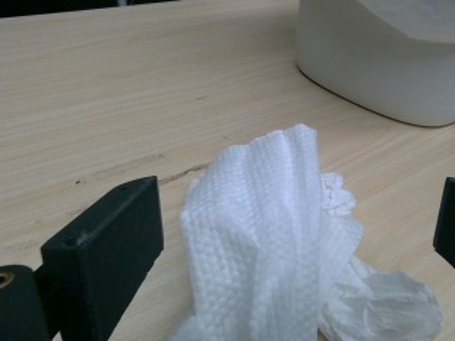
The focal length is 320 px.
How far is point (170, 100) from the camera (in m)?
0.273
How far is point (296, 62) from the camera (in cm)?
34.3
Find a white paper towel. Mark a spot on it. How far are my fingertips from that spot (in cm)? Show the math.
Where the fingertips would meet: at (297, 191), depth ≈ 11.4 cm
White paper towel: at (271, 230), depth ≈ 13.2 cm
Forward = object depth − fingertip depth = 13.2 − 11.4 = 1.8 cm
Right of the fingertips ≈ -0.9 cm
Down from the fingertips ≈ 1.8 cm
Total distance = √(forward² + right² + down²) = √(1.8² + (-0.9)² + 1.8²) = 2.7 cm
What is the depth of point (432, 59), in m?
0.226
